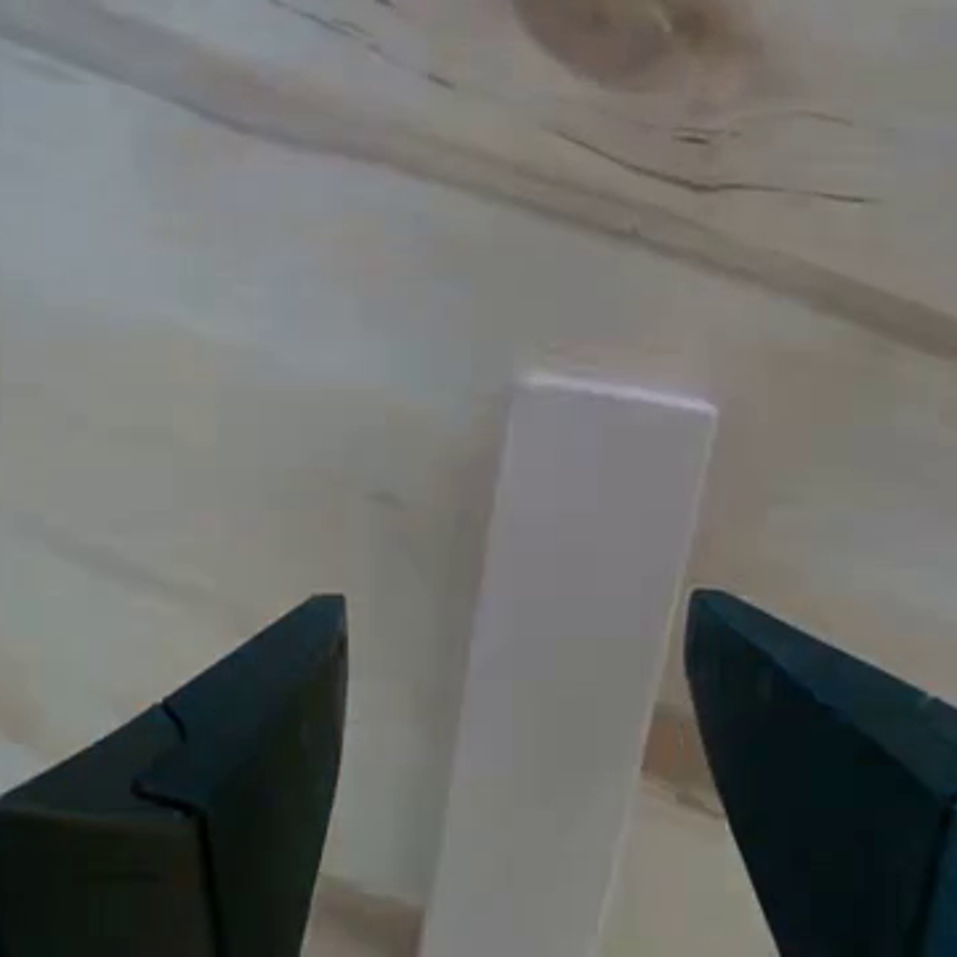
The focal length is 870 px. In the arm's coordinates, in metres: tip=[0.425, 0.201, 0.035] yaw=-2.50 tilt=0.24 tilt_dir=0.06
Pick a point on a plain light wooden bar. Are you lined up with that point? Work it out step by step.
Plain light wooden bar: pixel (575, 639)
Spot straight below the gripper: (550, 560)
Offset right in the image ≈ 0.005 m
Offset up in the image ≈ -0.012 m
Image right, in the arm's axes = (cos(yaw), sin(yaw)) = (cos(-2.50), sin(-2.50)) = (-0.801, -0.598)
Image up, in the arm's axes = (-sin(yaw), cos(yaw)) = (0.598, -0.801)
Move = offset right × image right + offset up × image up = 0.005 × (-0.801, -0.598) + (-0.012) × (0.598, -0.801) = (-0.011, 0.007) m
Goal = tip + move = (0.425, 0.201) + (-0.011, 0.007) = (0.414, 0.208) m
Length of the move = √((-0.011)² + 0.007²) = 0.013 m
Lined up (within 0.02 m)? 0.013 < 0.02, so yes
